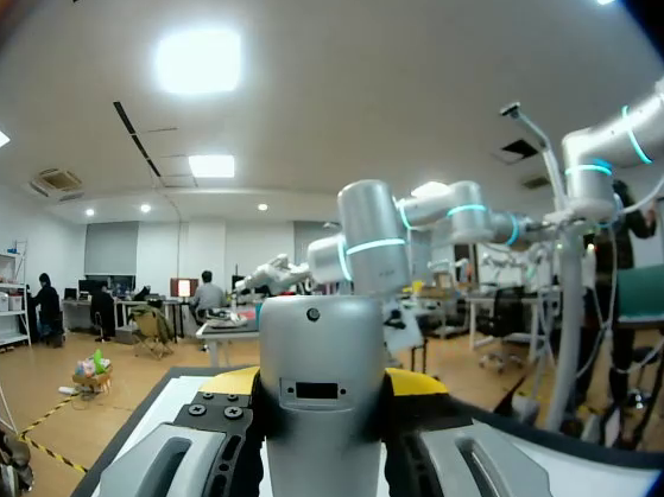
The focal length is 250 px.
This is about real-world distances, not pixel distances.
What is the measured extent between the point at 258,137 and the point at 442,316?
12.873 ft

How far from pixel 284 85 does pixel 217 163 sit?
158.1 centimetres

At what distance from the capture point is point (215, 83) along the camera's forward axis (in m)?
1.541

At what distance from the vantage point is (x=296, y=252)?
510.1 cm

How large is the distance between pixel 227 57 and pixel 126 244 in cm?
470.9

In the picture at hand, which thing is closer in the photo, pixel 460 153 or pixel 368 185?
pixel 368 185

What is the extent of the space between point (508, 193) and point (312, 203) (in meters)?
3.940

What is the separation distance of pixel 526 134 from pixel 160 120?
13.172 feet

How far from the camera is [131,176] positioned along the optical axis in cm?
271.0

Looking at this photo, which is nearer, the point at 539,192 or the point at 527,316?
the point at 527,316

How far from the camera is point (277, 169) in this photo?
10.982ft

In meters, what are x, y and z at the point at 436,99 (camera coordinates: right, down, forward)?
(0.973, -1.411, 1.905)

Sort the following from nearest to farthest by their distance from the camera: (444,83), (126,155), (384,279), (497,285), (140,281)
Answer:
(384,279)
(444,83)
(126,155)
(497,285)
(140,281)

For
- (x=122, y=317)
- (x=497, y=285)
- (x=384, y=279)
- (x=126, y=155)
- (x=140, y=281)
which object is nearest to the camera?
(x=384, y=279)

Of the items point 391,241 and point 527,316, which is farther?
point 527,316

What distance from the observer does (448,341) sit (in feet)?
11.621

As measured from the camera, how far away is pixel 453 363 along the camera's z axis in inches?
98.01

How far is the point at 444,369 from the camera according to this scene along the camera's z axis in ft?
7.700

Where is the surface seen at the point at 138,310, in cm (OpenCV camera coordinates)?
(-277.9, 84.4, 274.7)

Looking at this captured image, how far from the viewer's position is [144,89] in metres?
1.354

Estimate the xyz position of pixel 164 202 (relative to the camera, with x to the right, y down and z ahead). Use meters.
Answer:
(-2.944, -0.862, 3.689)

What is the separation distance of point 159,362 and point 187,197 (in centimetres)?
264.7

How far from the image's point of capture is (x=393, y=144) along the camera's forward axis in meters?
2.786
